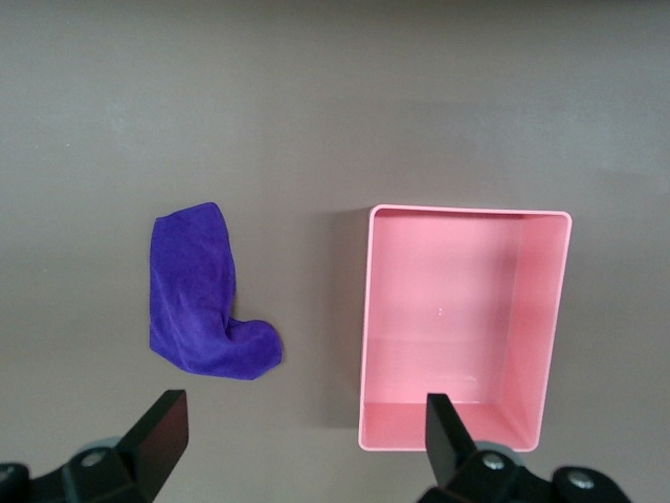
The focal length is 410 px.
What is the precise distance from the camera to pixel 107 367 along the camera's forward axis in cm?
60.1

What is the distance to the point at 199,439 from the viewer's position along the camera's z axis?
62.8 centimetres

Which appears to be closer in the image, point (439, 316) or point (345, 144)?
point (345, 144)

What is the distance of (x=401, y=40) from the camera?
526 mm

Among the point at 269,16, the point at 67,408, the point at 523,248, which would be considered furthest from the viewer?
the point at 67,408

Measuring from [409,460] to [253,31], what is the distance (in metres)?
0.668

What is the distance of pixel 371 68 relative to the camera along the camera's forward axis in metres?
0.531

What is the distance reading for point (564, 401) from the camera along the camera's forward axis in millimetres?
632

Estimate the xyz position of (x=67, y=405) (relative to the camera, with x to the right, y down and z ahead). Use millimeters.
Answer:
(-411, 231, 610)

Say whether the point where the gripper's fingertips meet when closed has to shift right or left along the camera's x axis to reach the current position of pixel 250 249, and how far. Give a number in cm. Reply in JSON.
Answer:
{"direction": "left", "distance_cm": 11.2}

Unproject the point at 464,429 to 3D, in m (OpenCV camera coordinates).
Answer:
(0.038, 0.053, 0.122)

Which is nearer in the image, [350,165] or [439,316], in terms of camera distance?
[350,165]

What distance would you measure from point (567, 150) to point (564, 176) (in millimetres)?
36

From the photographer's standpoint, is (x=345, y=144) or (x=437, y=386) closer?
(x=345, y=144)

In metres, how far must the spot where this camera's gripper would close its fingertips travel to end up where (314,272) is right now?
0.420

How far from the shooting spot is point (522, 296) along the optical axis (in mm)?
570

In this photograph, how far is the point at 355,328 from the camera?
23.58 inches

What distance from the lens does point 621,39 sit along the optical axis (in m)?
0.533

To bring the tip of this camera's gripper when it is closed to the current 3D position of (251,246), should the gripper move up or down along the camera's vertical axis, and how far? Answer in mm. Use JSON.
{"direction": "up", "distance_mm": 69}

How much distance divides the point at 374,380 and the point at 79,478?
1.796 feet

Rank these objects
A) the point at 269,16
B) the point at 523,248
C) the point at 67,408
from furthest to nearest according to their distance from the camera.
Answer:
the point at 67,408 > the point at 523,248 > the point at 269,16

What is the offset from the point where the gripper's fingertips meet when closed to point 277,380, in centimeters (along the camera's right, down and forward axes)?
(-7.9, 13.4, 44.9)

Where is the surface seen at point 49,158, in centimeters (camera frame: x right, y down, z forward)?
(-38.8, -12.7, 54.1)

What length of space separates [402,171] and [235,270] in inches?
10.78

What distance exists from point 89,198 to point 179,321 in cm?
20.9

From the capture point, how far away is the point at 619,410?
2.093 ft

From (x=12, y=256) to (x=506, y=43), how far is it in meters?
0.737
